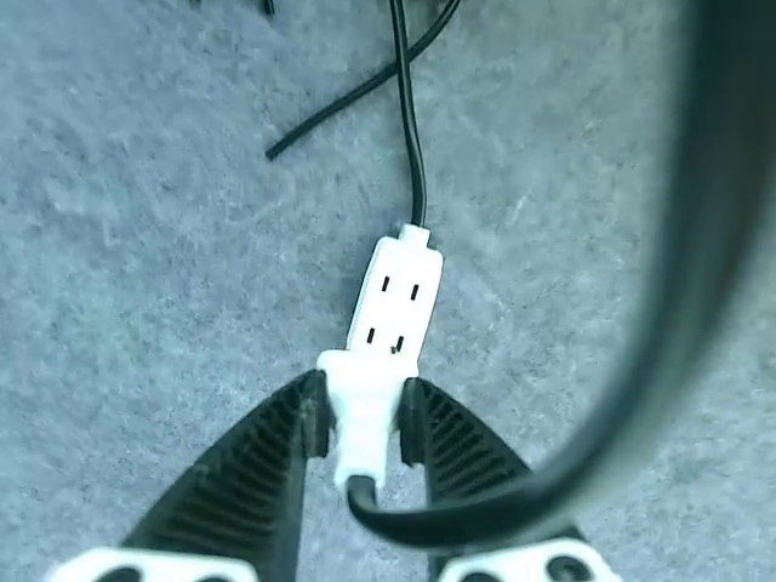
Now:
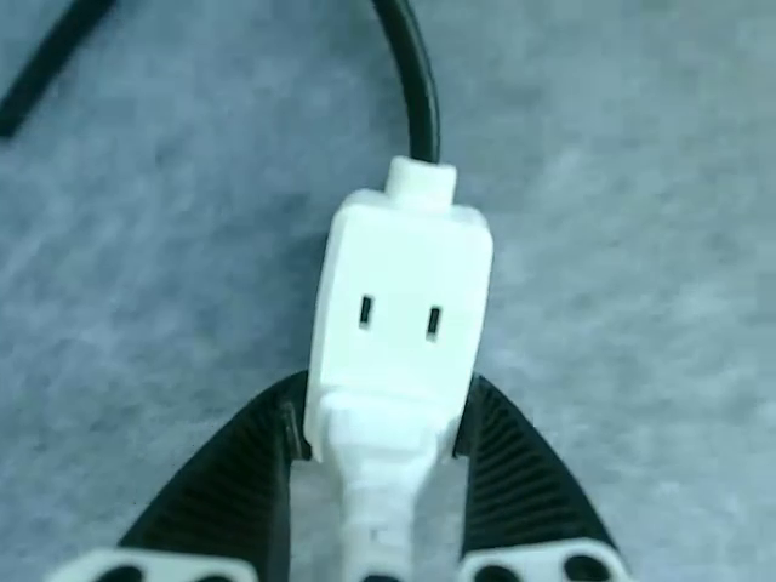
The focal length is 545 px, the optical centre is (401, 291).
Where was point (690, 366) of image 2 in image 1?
[583, 318]
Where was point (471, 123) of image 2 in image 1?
[489, 180]
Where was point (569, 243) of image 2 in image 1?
[528, 244]
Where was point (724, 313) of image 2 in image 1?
[600, 292]
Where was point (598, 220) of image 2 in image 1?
[543, 235]
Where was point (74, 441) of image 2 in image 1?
[256, 316]
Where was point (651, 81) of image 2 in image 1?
[570, 175]
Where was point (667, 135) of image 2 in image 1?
[576, 200]
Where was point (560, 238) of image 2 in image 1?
[525, 241]
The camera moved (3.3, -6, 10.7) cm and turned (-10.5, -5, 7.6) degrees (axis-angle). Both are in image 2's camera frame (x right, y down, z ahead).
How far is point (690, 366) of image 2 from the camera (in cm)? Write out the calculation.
Match in image 1: (583, 318)
Lens distortion: small
With the camera's turn undone = (583, 318) rotated by (10.5, 5, -7.6) degrees = (635, 188)
Disparity in y = 188 - 366 = -178 px
Pixels from centre = 188 - 291 = -103 px
Depth = (focal length * move down - pixels from centre * move ahead) / disparity = (545 * (-6) - (-103) * 10.7) / (-178) = (-3270 - (-1102.1)) / (-178) = -2167.9 / (-178) = 12.2 cm
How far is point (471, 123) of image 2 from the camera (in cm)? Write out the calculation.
Match in image 1: (489, 180)
Lens distortion: small
With the camera's turn undone = (489, 180) rotated by (10.5, 5, -7.6) degrees = (522, 53)
Disparity in y = 53 - 123 = -70 px
Pixels from centre = 53 - 291 = -238 px
Depth = (focal length * move down - pixels from centre * move ahead) / disparity = (545 * (-6) - (-238) * 10.7) / (-70) = (-3270 - (-2546.6)) / (-70) = -723.4 / (-70) = 10.3 cm
